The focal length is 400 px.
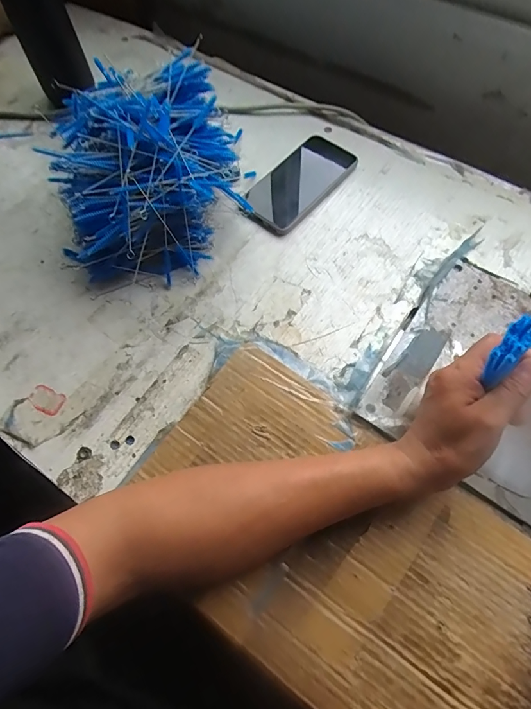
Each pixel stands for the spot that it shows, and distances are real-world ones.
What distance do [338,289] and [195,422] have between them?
0.725 feet

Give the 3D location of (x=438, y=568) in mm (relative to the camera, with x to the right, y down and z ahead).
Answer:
(145, 179, 336)

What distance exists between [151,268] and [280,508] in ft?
0.986

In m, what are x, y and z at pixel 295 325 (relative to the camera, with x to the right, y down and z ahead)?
(0.033, -0.031, 0.441)

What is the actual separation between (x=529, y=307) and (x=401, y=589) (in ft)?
1.039

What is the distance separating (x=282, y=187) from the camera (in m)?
0.529

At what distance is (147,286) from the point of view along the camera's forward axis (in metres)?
0.462

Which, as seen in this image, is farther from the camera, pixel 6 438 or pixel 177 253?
pixel 177 253

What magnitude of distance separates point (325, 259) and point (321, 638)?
37.5cm

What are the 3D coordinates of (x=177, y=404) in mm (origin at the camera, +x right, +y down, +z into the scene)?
(-89, 51, 404)

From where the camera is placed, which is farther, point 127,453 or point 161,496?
point 127,453

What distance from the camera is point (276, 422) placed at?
1.286 feet

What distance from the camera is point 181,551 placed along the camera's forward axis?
11.17 inches

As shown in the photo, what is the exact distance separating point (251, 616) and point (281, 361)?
0.745 feet

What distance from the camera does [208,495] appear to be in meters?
0.296

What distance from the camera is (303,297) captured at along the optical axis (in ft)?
1.504

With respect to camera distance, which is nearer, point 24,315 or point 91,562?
point 91,562

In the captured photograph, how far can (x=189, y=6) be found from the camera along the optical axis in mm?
702

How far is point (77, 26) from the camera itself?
1.902ft

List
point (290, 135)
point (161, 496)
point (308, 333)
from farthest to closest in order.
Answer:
point (290, 135) > point (308, 333) > point (161, 496)

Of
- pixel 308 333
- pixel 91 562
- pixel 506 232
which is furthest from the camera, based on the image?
pixel 506 232

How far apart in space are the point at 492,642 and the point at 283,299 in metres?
0.358

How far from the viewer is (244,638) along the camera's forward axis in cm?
32.0
